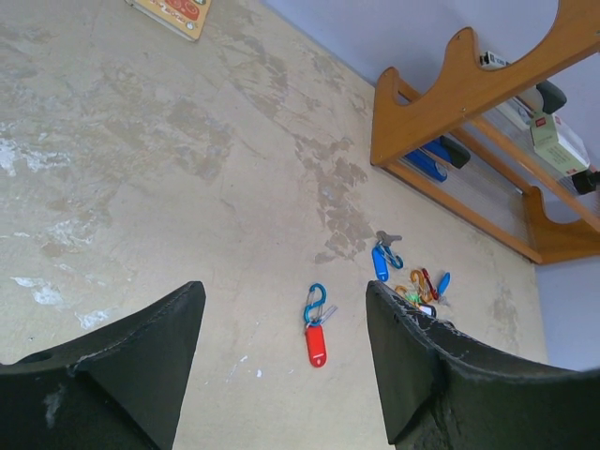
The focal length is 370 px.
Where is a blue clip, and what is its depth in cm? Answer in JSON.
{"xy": [313, 305], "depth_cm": 41.1}
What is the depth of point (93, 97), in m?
0.334
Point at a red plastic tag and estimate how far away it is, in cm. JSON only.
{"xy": [315, 337], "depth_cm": 39.7}
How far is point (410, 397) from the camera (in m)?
0.089
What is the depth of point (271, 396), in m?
0.354
